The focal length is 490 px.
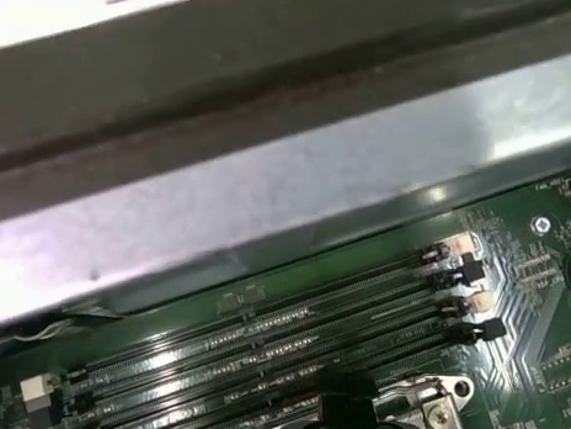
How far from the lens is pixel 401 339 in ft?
0.582

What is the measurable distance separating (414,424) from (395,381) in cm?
1.6

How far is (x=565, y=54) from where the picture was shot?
37mm

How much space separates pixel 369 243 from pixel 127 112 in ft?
0.511

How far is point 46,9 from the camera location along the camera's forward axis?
0.227m

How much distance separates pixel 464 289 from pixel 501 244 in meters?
0.028

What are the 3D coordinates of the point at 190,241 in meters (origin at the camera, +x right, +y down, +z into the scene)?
(-0.007, 0.002, 0.035)

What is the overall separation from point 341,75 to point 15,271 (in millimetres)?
27

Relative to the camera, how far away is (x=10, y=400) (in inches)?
6.96

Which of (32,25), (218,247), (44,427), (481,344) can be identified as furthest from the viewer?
(32,25)

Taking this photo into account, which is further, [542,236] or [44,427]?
[542,236]

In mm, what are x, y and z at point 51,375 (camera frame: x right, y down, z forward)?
(-76, 52, 163)

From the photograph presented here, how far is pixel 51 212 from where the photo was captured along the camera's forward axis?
0.114 ft

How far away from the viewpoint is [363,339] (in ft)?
0.582

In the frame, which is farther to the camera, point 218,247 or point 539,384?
point 539,384

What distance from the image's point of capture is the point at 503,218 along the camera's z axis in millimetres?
187

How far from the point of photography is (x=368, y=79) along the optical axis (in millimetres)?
36

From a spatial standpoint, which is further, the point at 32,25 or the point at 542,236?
the point at 32,25

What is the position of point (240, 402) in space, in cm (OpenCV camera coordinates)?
(-1.6, 6.7, 17.5)

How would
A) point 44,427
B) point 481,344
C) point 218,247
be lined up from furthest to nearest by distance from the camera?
point 481,344 > point 44,427 > point 218,247

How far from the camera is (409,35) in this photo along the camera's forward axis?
0.036 m

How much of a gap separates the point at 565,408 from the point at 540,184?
0.282 ft
